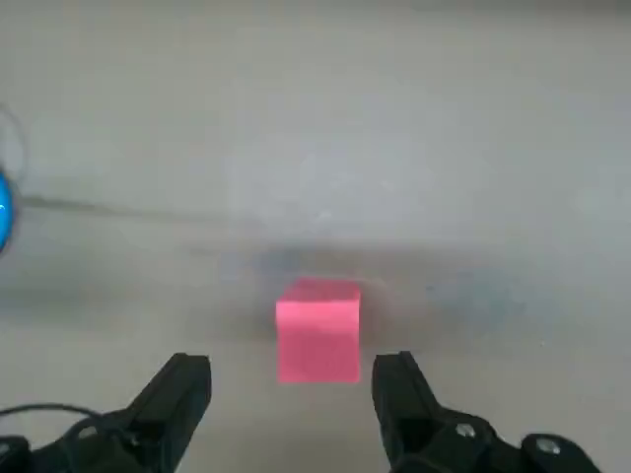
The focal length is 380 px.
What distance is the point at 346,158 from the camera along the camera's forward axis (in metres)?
0.39

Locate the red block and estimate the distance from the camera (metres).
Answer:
(317, 328), 0.271 metres

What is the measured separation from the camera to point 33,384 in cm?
41.6

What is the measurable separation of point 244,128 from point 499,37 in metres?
0.27

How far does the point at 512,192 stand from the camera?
379 millimetres

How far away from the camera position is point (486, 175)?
1.244 ft

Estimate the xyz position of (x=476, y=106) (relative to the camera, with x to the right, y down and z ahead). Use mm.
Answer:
(157, -133, 376)

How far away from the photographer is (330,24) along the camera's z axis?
37.8 centimetres

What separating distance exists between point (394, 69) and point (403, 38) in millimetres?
31

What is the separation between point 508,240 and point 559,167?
0.289 ft

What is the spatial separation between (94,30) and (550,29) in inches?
18.03

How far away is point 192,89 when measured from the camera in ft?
1.27

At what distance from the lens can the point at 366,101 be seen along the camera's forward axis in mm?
381

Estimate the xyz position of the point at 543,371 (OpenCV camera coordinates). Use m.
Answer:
(0.231, 0.134, 0.388)

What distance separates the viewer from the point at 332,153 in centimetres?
38.5

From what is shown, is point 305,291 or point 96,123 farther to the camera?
point 96,123

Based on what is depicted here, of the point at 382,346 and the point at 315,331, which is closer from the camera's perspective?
the point at 315,331

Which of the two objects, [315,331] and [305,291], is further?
[305,291]
